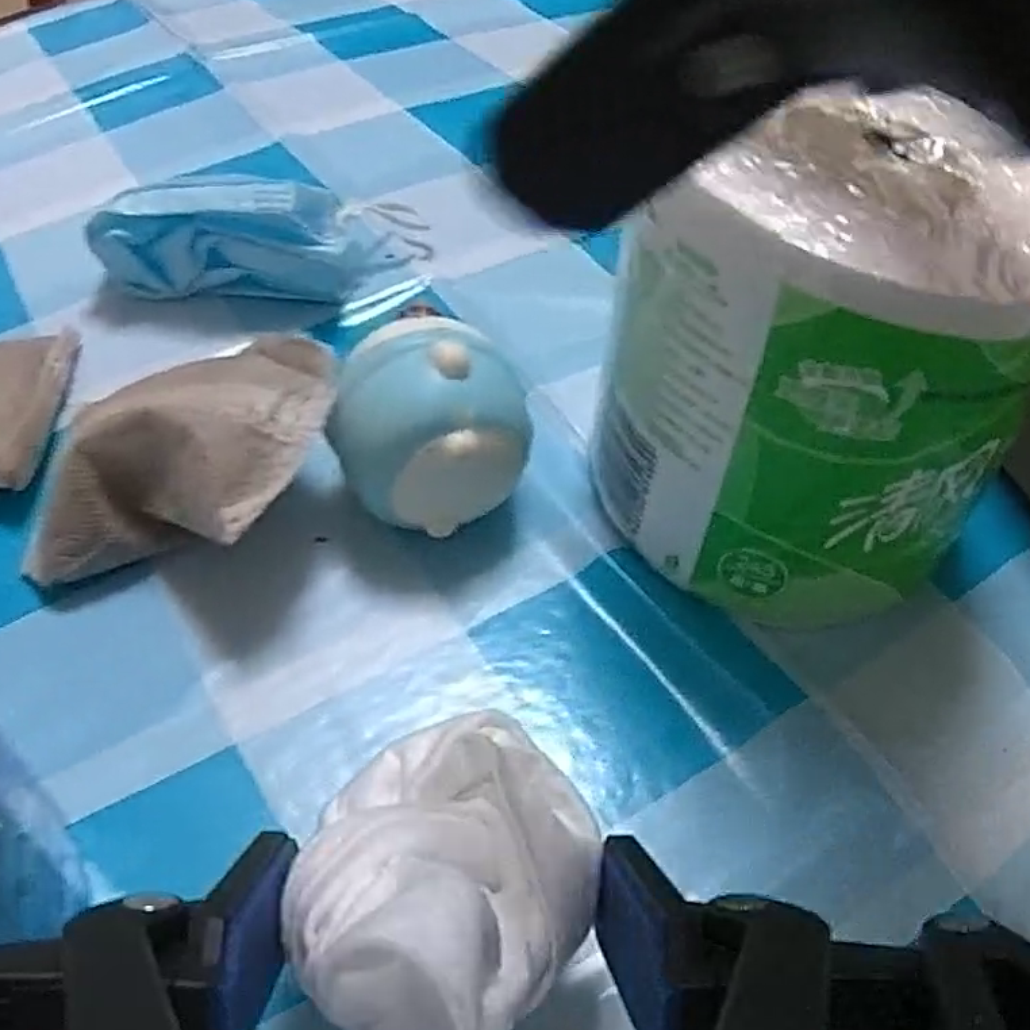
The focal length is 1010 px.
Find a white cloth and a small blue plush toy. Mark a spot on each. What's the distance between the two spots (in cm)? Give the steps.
White cloth: at (442, 895), depth ≈ 11.6 cm
Small blue plush toy: at (427, 426), depth ≈ 20.5 cm
Difference in the image plane ≈ 7.2 cm
Depth difference = 20.5 - 11.6 = 8.9 cm
Total distance = sqrt(difference in the image plane^2 + depth difference^2) = sqrt(7.2^2 + 8.9^2) = 11.4 cm
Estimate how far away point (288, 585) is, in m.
0.23
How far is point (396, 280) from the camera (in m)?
0.29
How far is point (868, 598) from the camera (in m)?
0.21
